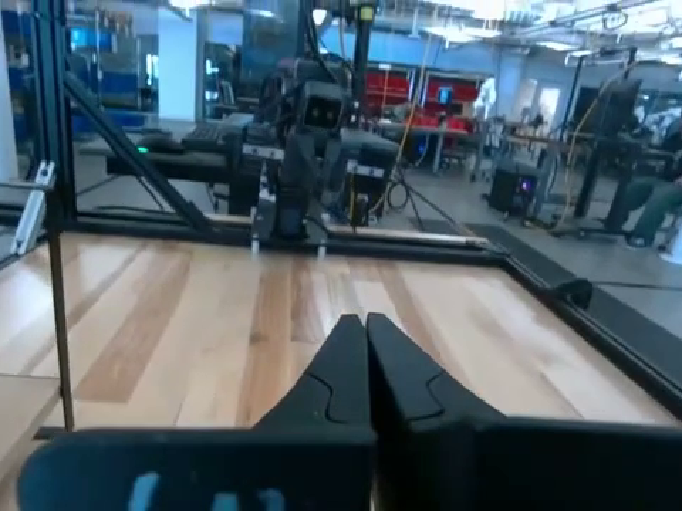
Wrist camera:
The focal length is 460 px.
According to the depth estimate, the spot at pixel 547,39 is four hundred ten centimetres from the camera.
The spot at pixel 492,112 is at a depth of four hundred twenty-four centimetres.
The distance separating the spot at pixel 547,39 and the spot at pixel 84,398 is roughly four hundred sixty-seven centimetres.
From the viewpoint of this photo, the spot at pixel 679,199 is four hundred twelve centimetres away.
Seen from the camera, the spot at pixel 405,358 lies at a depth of eight centimetres.
